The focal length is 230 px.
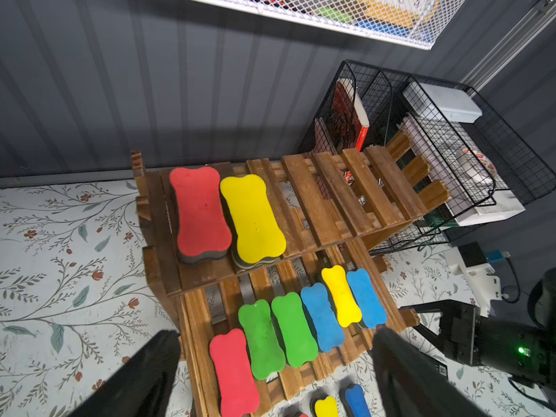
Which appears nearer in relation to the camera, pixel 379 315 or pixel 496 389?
pixel 379 315

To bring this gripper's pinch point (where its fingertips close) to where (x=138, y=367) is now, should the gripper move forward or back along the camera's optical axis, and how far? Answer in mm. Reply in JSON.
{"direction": "back", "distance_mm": 24}

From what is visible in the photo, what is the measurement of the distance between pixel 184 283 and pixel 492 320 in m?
0.357

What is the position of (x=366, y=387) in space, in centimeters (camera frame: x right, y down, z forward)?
(15.6, 29.8, 41.9)

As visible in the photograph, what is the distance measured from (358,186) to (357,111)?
0.215m

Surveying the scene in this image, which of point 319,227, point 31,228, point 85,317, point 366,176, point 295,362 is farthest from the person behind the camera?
point 31,228

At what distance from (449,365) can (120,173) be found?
76.8 cm

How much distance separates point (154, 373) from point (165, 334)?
1.3cm

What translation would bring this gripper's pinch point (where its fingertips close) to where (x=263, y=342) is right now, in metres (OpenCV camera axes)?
(-0.013, 0.081, 0.150)

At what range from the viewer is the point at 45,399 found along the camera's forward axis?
0.960ft

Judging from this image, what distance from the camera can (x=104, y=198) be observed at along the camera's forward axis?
0.434 meters

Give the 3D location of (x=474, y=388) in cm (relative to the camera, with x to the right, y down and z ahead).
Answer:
(39.6, 34.0, 48.0)

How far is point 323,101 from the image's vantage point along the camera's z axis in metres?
0.523

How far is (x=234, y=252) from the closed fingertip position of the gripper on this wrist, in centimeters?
8.0

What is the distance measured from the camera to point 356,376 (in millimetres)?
421

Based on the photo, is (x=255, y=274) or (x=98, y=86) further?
(x=98, y=86)

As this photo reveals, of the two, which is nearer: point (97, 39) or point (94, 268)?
point (97, 39)

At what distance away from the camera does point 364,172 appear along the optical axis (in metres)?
0.275

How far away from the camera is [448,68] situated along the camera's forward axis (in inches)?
22.43

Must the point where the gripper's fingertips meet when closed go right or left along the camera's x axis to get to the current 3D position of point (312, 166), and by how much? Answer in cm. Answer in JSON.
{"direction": "right", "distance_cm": 4.1}

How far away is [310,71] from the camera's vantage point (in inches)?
17.76

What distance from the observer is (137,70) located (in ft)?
1.149

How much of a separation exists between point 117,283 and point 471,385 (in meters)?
0.700

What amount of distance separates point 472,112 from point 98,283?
33.17 inches

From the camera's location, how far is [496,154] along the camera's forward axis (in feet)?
1.905

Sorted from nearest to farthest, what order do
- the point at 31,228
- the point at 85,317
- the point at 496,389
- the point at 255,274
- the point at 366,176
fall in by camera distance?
the point at 366,176
the point at 255,274
the point at 85,317
the point at 31,228
the point at 496,389

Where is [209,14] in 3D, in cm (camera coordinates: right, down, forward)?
(-9.7, -25.3, 32.4)
